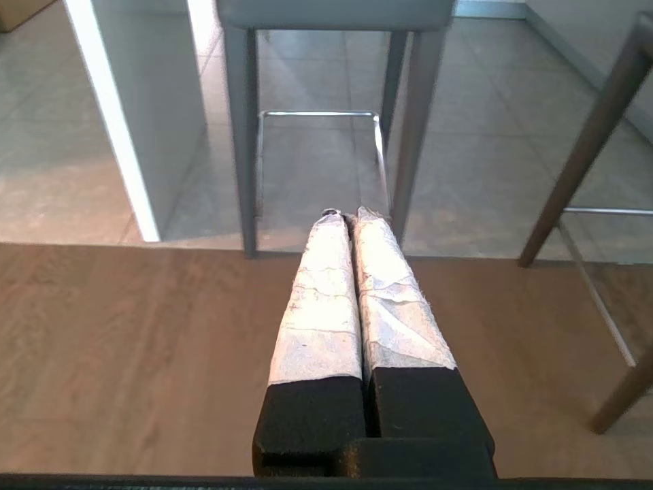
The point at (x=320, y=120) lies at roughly 1.53m from the camera.
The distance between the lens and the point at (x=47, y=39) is 1.95m.
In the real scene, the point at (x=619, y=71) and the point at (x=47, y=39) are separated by 2.23m, point to point.
